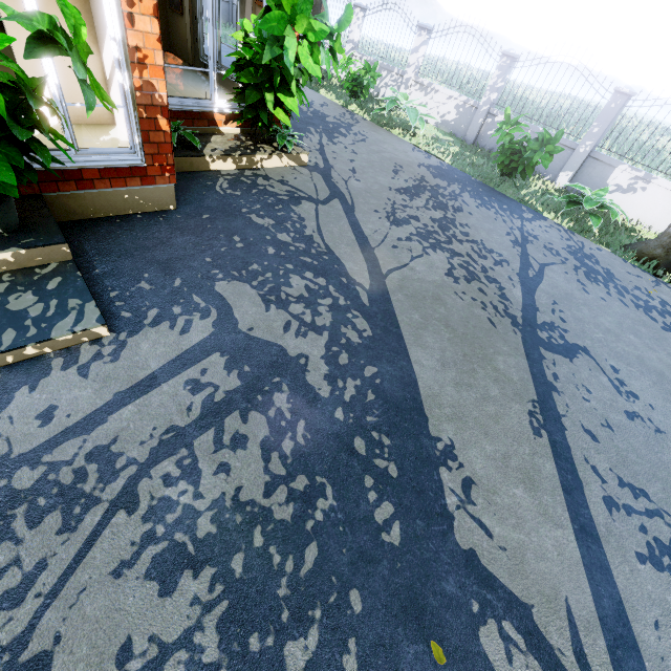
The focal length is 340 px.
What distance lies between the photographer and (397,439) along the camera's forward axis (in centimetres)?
289

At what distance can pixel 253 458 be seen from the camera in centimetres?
250

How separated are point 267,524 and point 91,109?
331 centimetres

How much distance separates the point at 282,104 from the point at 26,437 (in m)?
5.84

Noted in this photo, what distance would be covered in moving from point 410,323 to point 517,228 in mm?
4766

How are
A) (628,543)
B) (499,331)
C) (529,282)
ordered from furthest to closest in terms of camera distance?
(529,282)
(499,331)
(628,543)

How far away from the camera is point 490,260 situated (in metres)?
5.73

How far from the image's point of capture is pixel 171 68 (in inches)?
333

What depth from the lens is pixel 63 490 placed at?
2.10 m

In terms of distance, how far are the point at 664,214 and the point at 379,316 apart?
30.7 ft

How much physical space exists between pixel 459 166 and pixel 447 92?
3.91 metres

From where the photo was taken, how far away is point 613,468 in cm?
321

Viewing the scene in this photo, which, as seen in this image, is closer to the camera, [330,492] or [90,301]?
[330,492]

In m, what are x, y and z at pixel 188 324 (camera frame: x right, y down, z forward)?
(-1.43, -0.11, 3.26)

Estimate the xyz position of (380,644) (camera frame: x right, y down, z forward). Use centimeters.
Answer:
(26, 178, 193)

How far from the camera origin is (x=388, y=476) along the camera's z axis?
264 centimetres

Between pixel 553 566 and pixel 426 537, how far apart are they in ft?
3.20

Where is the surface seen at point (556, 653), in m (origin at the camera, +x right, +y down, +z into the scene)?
(1.37, 1.98, 2.09)

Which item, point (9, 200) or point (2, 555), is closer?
point (2, 555)

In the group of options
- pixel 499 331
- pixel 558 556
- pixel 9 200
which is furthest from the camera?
pixel 499 331

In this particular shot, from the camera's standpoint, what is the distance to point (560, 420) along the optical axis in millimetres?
3482

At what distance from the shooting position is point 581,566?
2.49 meters

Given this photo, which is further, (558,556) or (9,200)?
(9,200)
